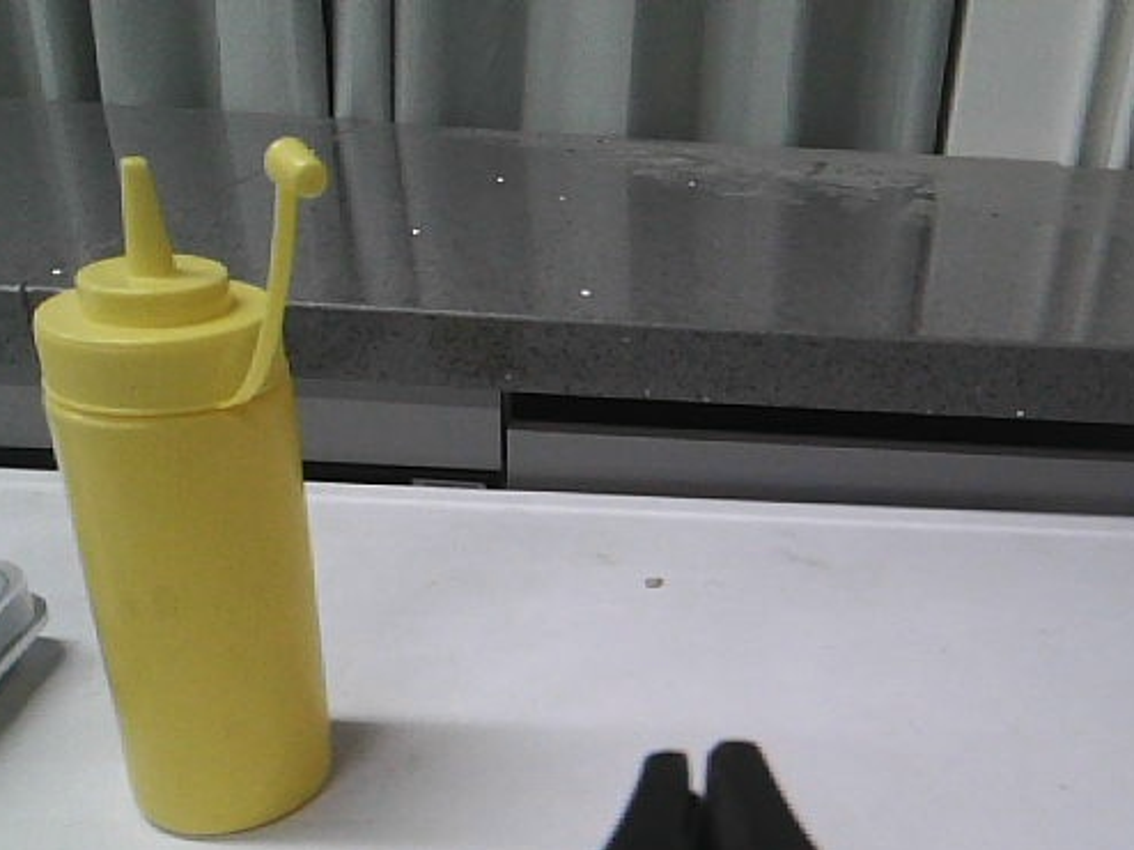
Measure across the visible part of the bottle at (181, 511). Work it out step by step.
Real size ≈ 17.7 cm
Opposite edges: (181, 256), (183, 835)
Size in the image = √((183 - 181)² + (835 - 256)²) = 579 px
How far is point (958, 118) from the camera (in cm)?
108.5
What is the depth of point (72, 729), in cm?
40.2
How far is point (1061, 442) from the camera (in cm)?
60.9
